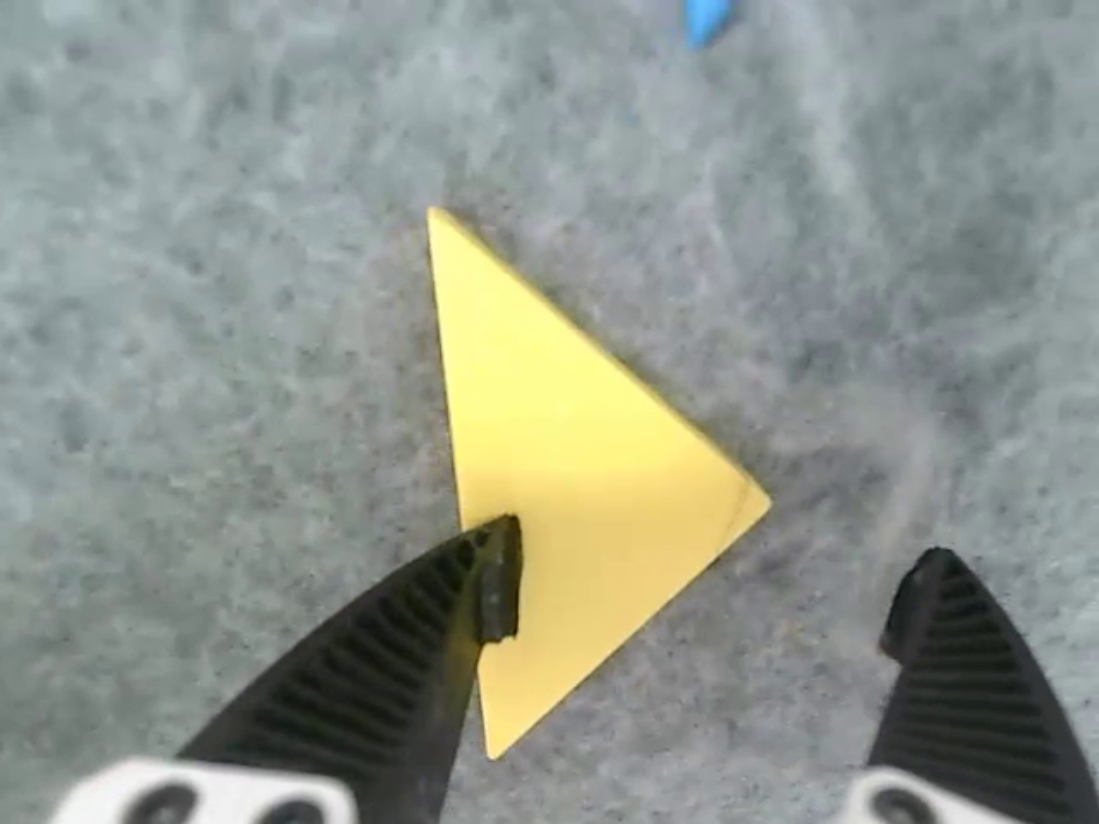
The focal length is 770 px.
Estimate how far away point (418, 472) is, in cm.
12.2
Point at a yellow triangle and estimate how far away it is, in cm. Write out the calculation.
Location: (627, 502)
Edges: (458, 484), (721, 454)
Apparent size = sqrt((721 - 458)^2 + (484 - 454)^2) = 265 px
Real size ≈ 4.2 cm
Distance from the camera = focal length * real size / apparent size = 770 * 4.2 / 265 = 12.2 cm
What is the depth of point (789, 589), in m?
0.141
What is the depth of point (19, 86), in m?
0.094
